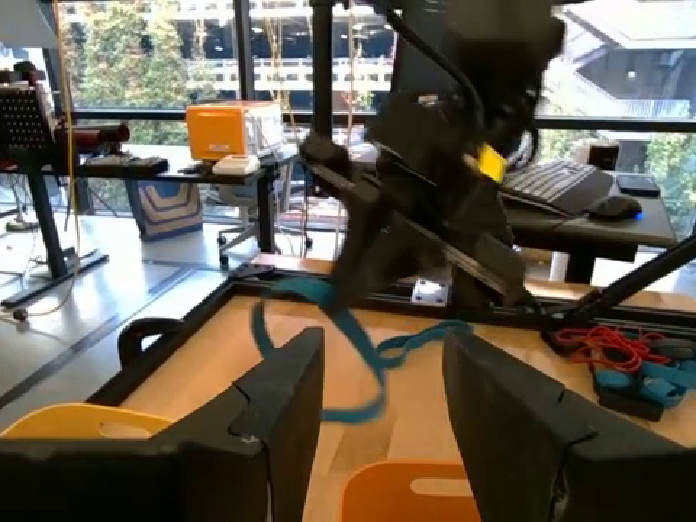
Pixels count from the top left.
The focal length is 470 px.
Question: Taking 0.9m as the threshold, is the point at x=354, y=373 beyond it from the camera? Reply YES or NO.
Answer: NO

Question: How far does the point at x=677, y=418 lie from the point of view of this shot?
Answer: 0.48m

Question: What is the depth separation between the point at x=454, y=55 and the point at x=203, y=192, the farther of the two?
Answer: 3.29m

